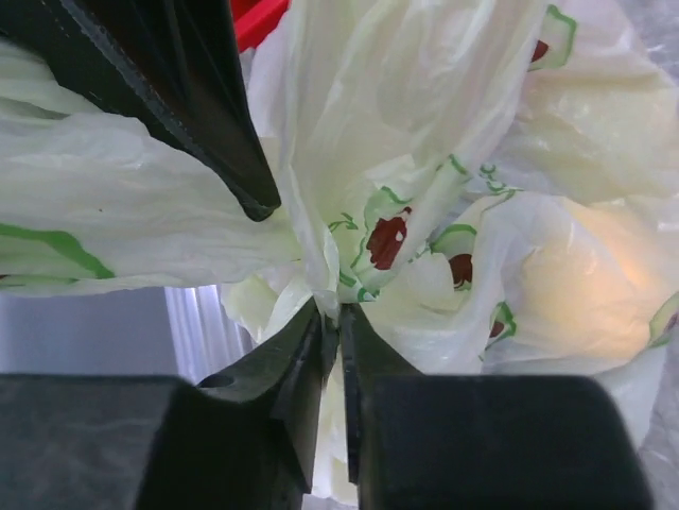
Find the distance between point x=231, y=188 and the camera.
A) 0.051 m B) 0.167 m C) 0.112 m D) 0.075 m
C)
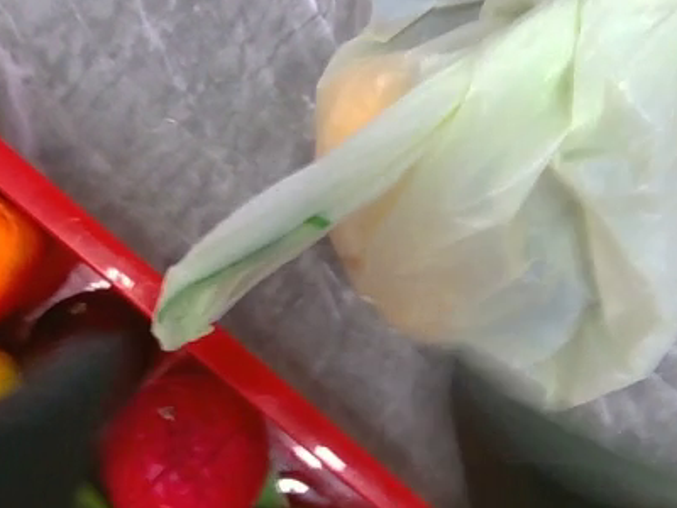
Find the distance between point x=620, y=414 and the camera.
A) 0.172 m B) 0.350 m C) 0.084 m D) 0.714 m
B)
